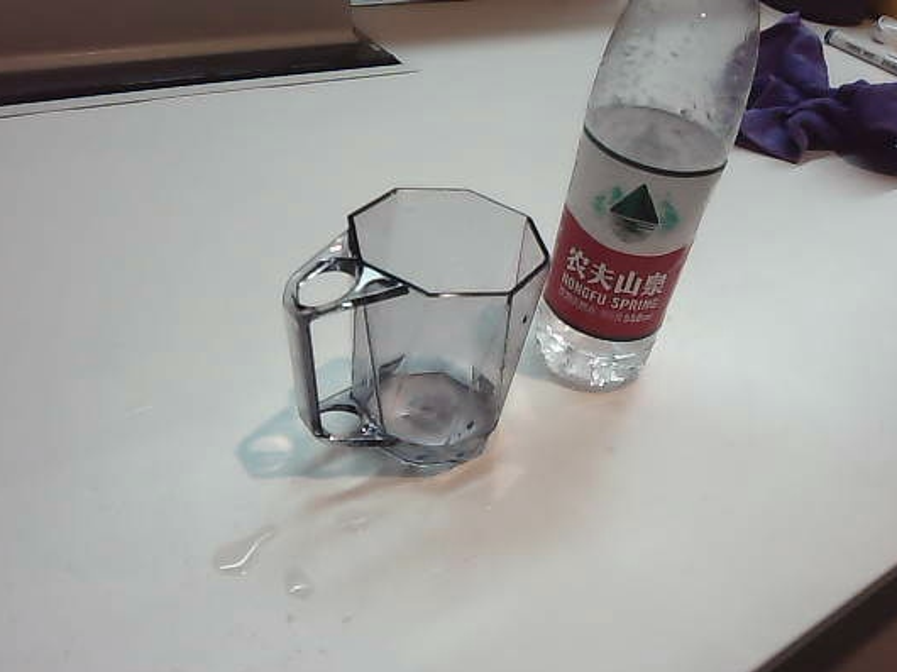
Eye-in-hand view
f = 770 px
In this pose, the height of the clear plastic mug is 0.101 meters.
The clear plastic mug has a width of 0.097 meters.
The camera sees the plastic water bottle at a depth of 0.304 meters.
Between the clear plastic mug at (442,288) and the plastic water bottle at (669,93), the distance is 0.122 meters.
